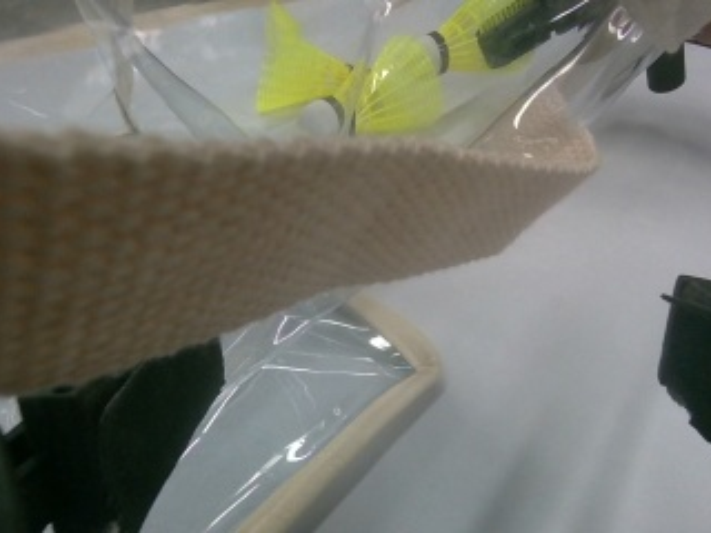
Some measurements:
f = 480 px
<question>i need the depth for the surface at [376, 458]
Answer in inches.</question>
<answer>6.1 inches.</answer>
<question>Estimate the distance between the camera and the surface at [414, 378]. Answer in inches.</question>
<answer>6.6 inches.</answer>
<question>The surface at [332, 391] is less than 5 inches from camera, true? (yes/no)</question>
<answer>No.</answer>
